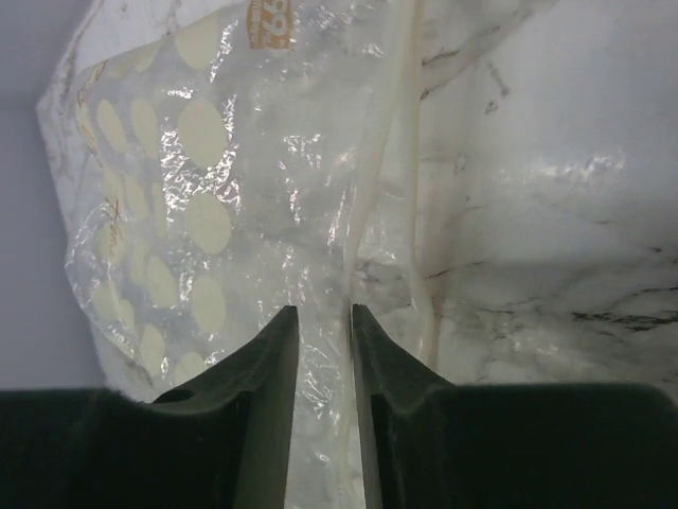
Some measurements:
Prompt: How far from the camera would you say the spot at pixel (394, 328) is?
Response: 19.3 centimeters.

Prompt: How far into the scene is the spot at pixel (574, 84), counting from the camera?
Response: 11.8 centimeters.

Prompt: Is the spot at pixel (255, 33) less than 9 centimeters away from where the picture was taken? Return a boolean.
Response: False

